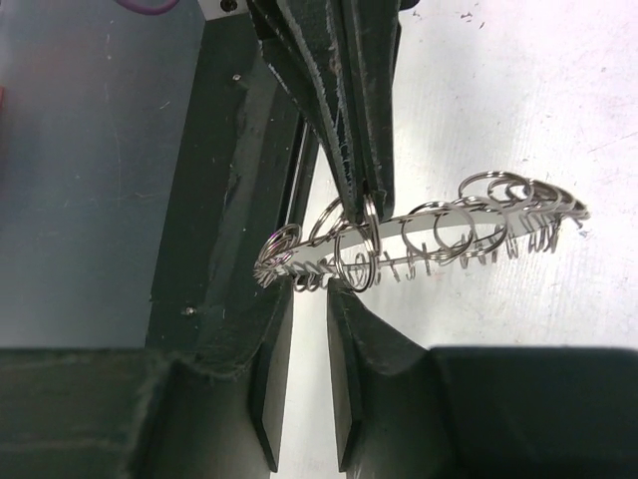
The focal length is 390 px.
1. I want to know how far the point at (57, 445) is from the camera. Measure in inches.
1.1 inches
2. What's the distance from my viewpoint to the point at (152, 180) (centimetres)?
43.2 centimetres
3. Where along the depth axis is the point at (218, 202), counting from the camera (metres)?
0.398 metres
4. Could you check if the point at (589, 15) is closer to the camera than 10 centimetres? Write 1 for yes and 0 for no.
0
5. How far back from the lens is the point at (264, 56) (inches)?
5.5 inches
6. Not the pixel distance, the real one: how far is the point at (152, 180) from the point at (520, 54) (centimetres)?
37.5 centimetres
